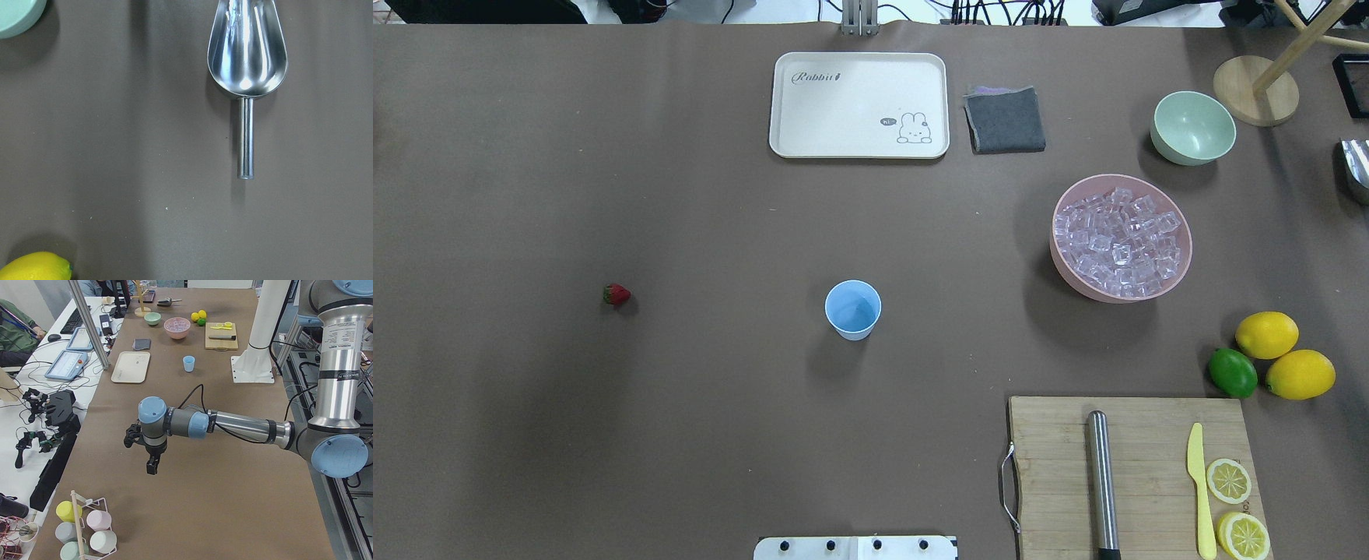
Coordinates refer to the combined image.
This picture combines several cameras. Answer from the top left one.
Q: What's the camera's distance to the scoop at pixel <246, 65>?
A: Around 33.4 cm.
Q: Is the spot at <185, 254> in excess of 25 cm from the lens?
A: Yes.
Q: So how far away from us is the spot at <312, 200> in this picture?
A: Around 35.9 cm.
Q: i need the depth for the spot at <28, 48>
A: Around 34.9 cm.
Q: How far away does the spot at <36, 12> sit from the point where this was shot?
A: Around 31.2 cm.
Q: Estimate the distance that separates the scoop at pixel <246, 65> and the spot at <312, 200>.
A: Around 19.9 cm.
